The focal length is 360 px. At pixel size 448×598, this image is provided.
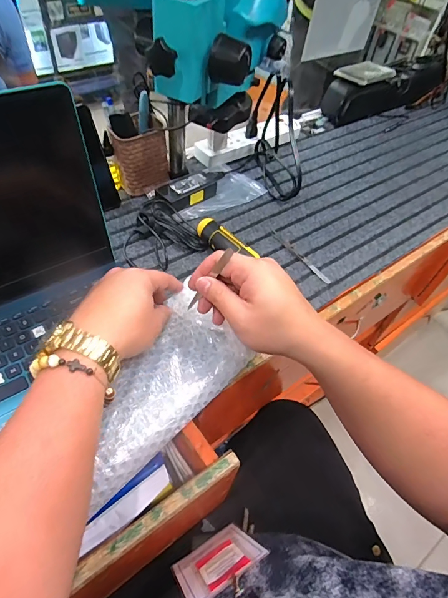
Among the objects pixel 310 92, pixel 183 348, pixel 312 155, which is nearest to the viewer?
pixel 183 348

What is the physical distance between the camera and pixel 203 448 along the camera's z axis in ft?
1.371

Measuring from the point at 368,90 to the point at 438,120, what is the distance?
262mm

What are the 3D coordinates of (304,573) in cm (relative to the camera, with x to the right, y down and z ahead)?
(7.5, 25.6, 32.9)

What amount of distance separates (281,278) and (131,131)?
1.409 ft

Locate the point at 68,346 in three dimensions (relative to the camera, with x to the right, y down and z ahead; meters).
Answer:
(-0.132, 0.041, 0.303)

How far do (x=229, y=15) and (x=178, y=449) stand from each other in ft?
1.932

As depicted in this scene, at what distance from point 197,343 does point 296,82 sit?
154.1cm

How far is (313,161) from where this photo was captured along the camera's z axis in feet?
2.671

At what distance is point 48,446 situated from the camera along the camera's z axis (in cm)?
25.3

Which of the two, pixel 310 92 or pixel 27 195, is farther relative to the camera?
pixel 310 92

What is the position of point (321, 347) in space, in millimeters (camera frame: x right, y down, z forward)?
(89, 45, 336)

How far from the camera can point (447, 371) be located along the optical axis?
5.005 feet

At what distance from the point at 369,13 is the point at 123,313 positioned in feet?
3.103

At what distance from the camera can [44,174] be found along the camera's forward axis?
59.1cm

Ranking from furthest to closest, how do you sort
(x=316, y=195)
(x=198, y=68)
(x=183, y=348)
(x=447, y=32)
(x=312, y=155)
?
(x=447, y=32)
(x=312, y=155)
(x=316, y=195)
(x=198, y=68)
(x=183, y=348)

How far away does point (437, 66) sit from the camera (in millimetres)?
1013

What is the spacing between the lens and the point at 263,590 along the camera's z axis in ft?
1.101

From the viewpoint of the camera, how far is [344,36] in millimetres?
866

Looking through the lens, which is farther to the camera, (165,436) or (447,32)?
(447,32)

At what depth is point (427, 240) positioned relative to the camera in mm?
679

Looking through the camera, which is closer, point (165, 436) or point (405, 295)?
point (165, 436)
